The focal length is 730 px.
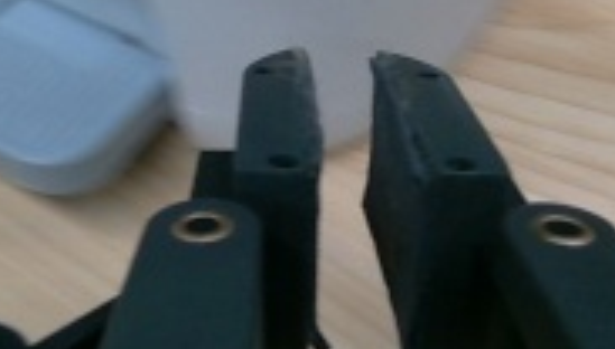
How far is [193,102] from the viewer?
16.4 cm

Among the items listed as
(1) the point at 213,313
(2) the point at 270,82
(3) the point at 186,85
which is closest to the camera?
(1) the point at 213,313

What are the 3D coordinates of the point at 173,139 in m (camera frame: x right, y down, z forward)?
(-0.034, -0.009, 0.184)

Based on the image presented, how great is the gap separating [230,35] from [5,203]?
7.2cm

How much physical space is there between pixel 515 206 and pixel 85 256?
0.380 feet

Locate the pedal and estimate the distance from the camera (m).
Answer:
[18,98], 0.152 m

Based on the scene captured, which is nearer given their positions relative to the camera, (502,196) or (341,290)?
(502,196)

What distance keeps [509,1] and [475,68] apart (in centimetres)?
2.9

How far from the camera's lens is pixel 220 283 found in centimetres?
6.5

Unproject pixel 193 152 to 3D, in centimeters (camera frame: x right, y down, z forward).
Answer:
(-2.9, -0.6, 18.2)

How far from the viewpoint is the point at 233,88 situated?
16.0cm

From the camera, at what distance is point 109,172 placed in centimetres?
15.6

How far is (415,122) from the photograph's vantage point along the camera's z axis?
0.086 meters

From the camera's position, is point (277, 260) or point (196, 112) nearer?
point (277, 260)

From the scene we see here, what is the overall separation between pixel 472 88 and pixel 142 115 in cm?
8.7

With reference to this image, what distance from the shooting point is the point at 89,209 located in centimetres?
17.4

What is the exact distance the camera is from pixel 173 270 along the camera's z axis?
0.066m

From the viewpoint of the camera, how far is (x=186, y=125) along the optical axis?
0.174m
